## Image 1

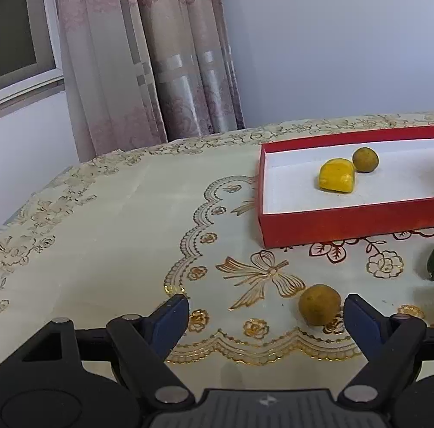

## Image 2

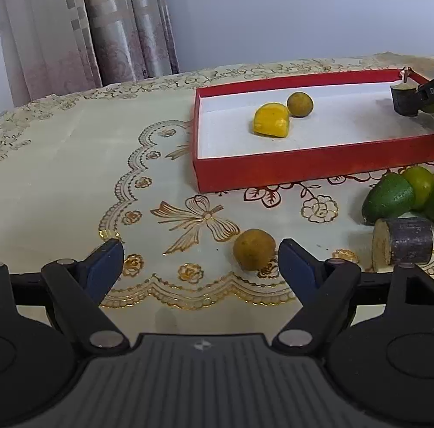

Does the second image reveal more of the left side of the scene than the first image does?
No
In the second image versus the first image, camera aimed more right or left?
Right
